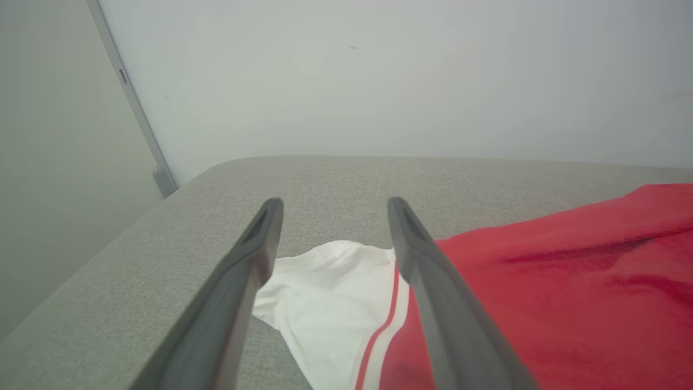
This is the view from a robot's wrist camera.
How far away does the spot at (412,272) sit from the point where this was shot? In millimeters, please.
79 mm
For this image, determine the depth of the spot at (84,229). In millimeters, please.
610 mm
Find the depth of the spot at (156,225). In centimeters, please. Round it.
35 cm
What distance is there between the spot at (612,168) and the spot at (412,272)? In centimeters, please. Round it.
48 cm
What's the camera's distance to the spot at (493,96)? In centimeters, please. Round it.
56 cm
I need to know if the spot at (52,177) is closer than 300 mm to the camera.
no
